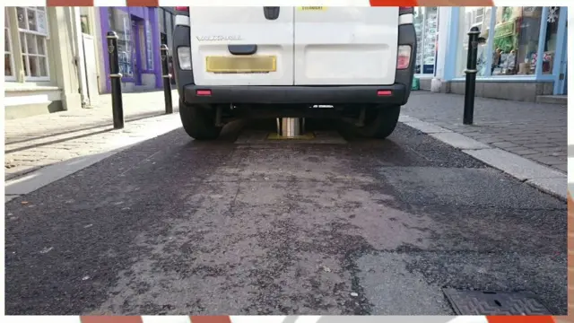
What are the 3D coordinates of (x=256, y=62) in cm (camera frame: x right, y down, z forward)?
(-27, -90, 394)

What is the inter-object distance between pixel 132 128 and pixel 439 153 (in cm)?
421

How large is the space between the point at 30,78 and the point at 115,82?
315 cm

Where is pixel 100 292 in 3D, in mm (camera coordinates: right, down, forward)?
(-717, 501, 1655)

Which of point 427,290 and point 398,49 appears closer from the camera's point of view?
point 427,290

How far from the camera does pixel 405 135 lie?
538cm

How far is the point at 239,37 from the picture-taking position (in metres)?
3.83

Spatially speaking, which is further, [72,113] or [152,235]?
[72,113]

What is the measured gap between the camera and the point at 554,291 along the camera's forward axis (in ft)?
5.40

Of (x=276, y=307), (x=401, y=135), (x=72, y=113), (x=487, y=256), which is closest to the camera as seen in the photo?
(x=276, y=307)

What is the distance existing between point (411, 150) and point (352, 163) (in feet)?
3.11

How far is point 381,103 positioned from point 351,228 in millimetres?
2100

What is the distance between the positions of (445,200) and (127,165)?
2.68 m

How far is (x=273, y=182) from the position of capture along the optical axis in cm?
321

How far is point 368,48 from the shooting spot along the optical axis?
12.8ft

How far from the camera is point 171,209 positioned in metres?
2.61

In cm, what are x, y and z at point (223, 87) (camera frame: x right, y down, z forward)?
(-59, -69, 401)

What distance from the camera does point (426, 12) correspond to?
16.7m

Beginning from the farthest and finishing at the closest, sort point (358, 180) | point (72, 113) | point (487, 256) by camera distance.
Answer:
1. point (72, 113)
2. point (358, 180)
3. point (487, 256)

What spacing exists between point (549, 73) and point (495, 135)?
18.7ft

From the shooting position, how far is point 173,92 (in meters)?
16.0

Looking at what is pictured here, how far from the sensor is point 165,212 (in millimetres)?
2564

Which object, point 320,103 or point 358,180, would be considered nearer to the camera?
point 358,180
